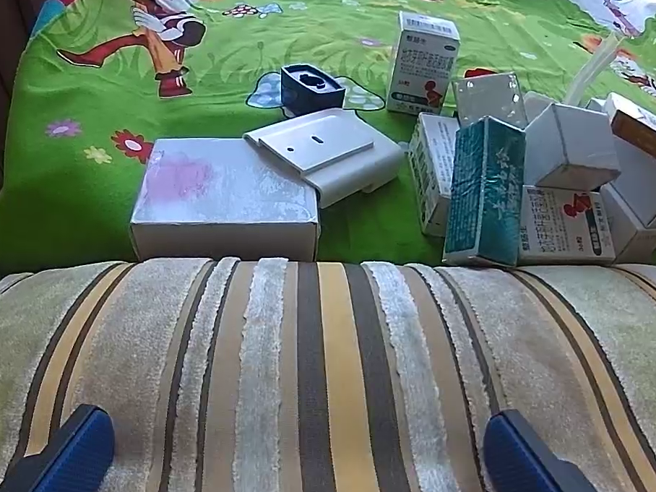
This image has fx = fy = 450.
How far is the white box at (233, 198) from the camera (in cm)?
21.7
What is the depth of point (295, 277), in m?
0.161
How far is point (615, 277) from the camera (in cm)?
16.4
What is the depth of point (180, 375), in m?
0.122
